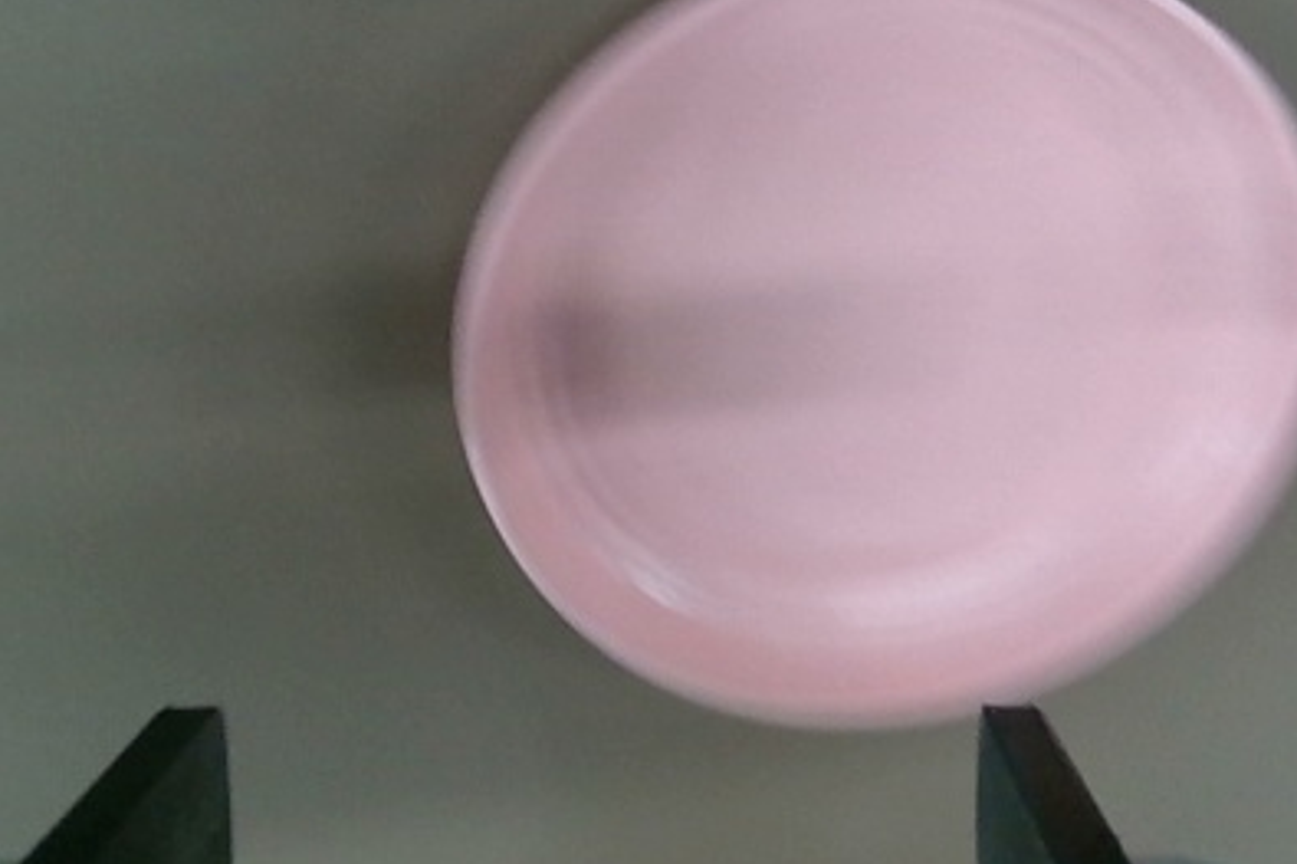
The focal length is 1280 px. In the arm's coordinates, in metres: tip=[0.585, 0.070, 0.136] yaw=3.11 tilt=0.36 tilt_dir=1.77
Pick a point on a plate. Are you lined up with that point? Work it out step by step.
Plate: pixel (898, 290)
Going straight down, the gripper lands at: (585, 281)
Error right in the picture ≈ 0.073 m
Error up in the picture ≈ -0.010 m
Picture right, in the arm's axes = (cos(yaw), sin(yaw)) = (cos(3.11), sin(3.11)) = (-1.000, 0.032)
Picture up, in the arm's axes = (-sin(yaw), cos(yaw)) = (-0.032, -1.000)
Move = error right * picture right + error up * picture up = 0.073 * (-1.000, 0.032) + (-0.010) * (-0.032, -1.000) = (-0.073, 0.012) m
New position = tip + move = (0.585, 0.070) + (-0.073, 0.012) = (0.512, 0.082) m
Length of the move = sqrt((-0.073)^2 + 0.012^2) = 0.074 m
Lined up (within 0.02 m)? 0.074 >= 0.02, so no
